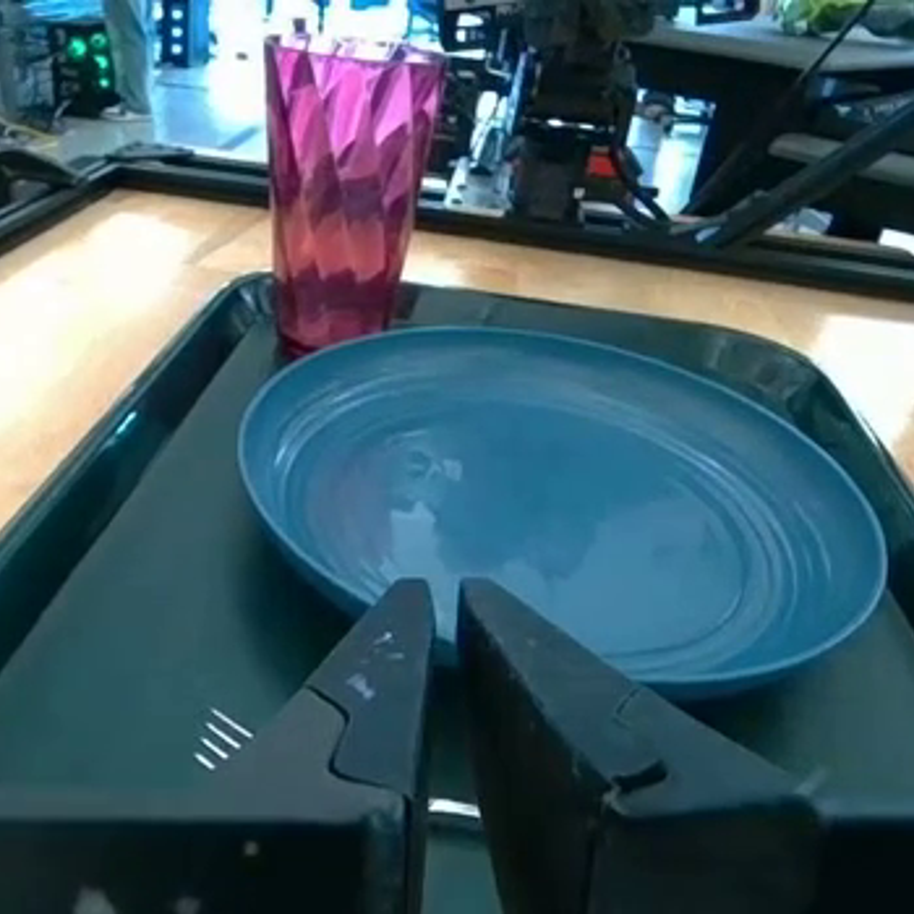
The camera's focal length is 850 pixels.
> How far should I advance the hand so its fingertips are level with the plate at (520,458)? No need to be exact.
Roughly 294 mm ahead of the tips.
> How far should I advance the hand so its fingertips are level with the cup at (351,90)? No need to be exact.
Roughly 343 mm ahead of the tips.
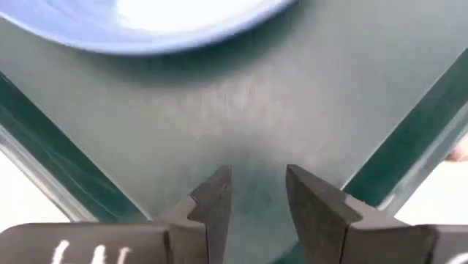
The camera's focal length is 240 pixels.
> How far should I advance the hand so its fingertips are level with the plate at (112,26)? No need to be exact.
Roughly 58 mm ahead of the tips.
